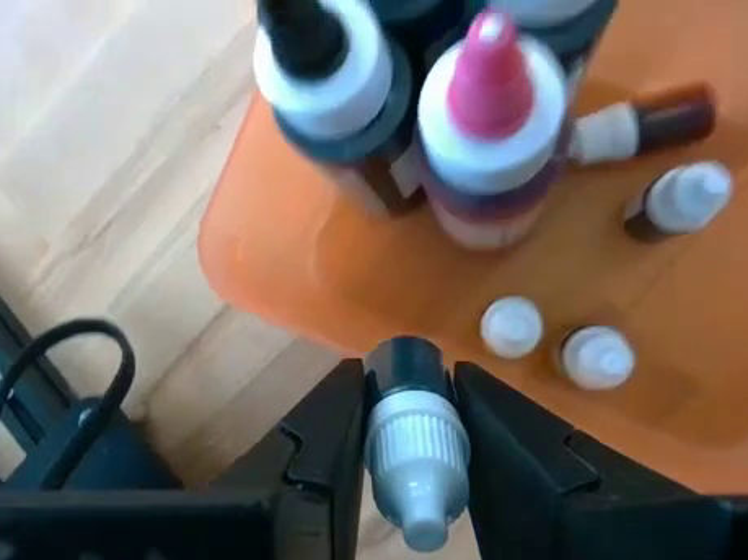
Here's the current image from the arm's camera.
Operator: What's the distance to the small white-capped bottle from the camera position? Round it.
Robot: 8 centimetres, roughly.
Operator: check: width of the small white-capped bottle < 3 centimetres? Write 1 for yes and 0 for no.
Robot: 1
